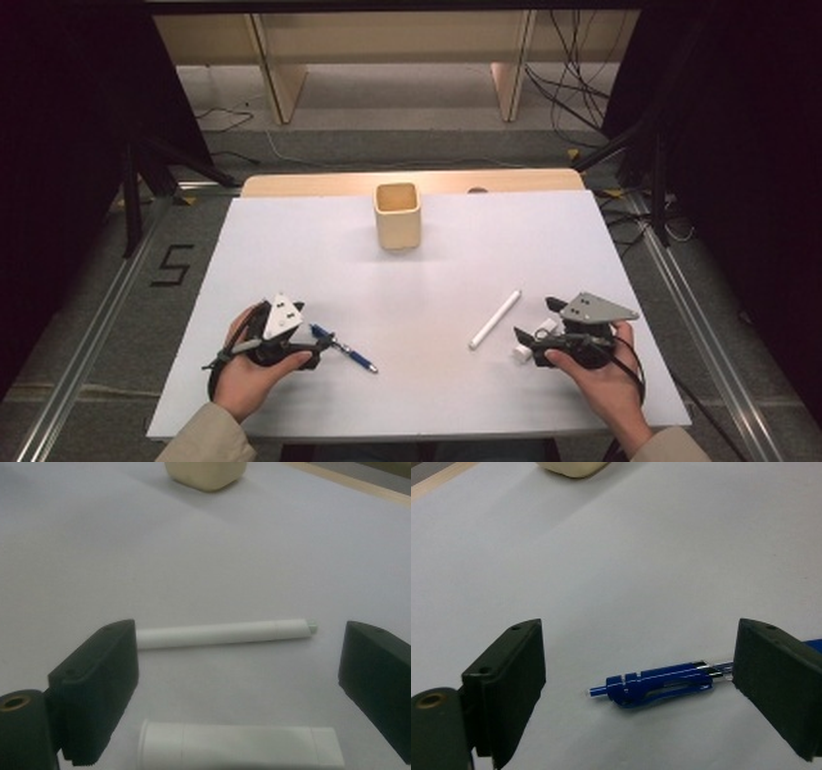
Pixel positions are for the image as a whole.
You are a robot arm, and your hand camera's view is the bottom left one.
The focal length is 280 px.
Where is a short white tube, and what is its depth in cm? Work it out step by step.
Position in the image: (240, 747)
Endpoints: (139, 744), (338, 744)
Size in pixels = 338 - 139 = 199 px
Real size ≈ 8.7 cm
Depth = focal length · real size / size in pixels = 280 · 8.7 / 199 = 12.2 cm
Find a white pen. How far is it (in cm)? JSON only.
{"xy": [225, 633], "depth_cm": 18.5}
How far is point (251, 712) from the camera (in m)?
0.15
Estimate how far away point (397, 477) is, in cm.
139.3
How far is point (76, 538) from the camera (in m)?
0.25
